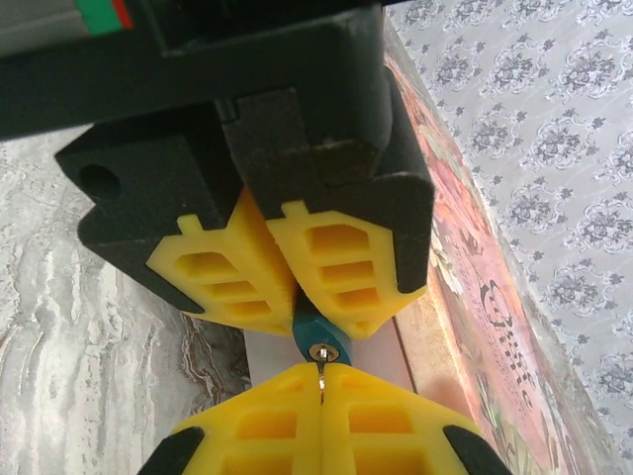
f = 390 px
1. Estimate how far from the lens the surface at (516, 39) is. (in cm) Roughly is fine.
About 47 cm
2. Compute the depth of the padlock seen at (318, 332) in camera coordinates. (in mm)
About 91 mm
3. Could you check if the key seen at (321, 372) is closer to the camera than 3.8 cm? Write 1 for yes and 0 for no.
0
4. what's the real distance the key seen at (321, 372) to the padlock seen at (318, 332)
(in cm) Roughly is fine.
About 1 cm
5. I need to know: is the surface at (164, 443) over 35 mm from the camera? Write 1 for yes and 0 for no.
1
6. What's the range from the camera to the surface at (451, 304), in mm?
About 130 mm
